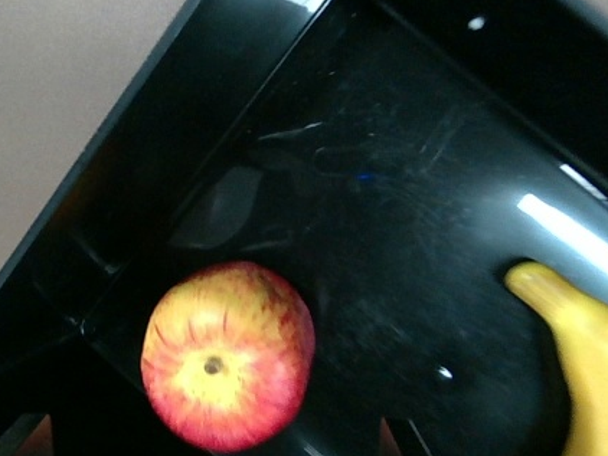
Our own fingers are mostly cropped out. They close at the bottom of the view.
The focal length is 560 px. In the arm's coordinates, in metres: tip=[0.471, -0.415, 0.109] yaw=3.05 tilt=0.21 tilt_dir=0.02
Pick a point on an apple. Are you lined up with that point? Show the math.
Apple: at (229, 354)
Spot straight below the gripper: (245, 393)
Error right in the image ≈ -0.005 m
Error up in the image ≈ 0.015 m
Image right, in the arm's axes = (cos(yaw), sin(yaw)) = (cos(3.05), sin(3.05)) = (-0.996, 0.091)
Image up, in the arm's axes = (-sin(yaw), cos(yaw)) = (-0.091, -0.996)
Move = error right × image right + error up × image up = -0.005 × (-0.996, 0.091) + 0.015 × (-0.091, -0.996) = (0.004, -0.015) m
New position = tip + move = (0.471, -0.415) + (0.004, -0.015) = (0.475, -0.430) m
Length of the move = √(0.004² + (-0.015)²) = 0.016 m
Lined up (within 0.02 m)? 0.016 < 0.02, so yes
